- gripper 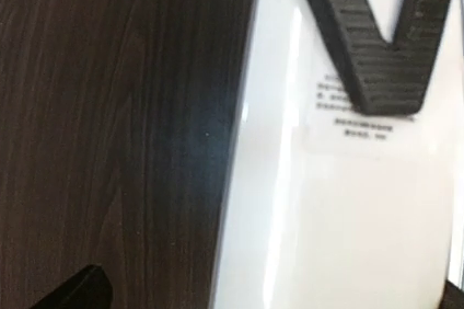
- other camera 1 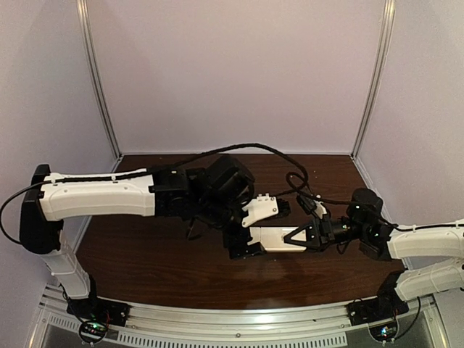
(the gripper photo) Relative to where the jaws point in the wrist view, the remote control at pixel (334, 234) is 3.4 centimeters up.
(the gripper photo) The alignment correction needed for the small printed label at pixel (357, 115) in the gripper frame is 2.0 centimeters right and 5.3 centimeters up.
